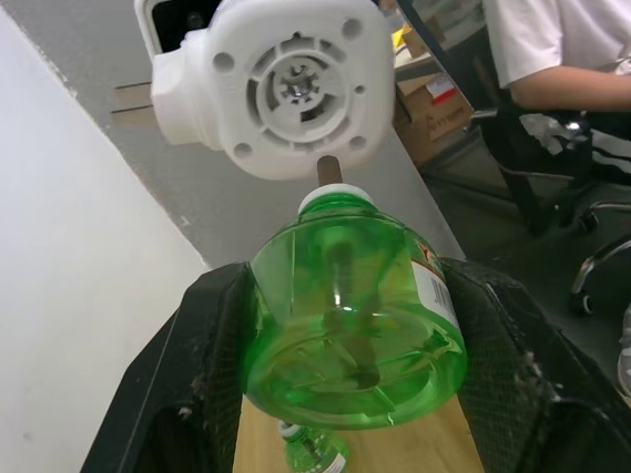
Assess if the seated person at (573, 74) is at a larger distance from the camera than the bottle at (352, 319). Format: JSON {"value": true}
Give the depth of the spot at pixel (577, 42) relative to the camera. Measure in inches. Format: JSON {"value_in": 32.1}
Report the depth value at the spot at pixel (617, 148). Measure in inches. Format: JSON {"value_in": 31.5}
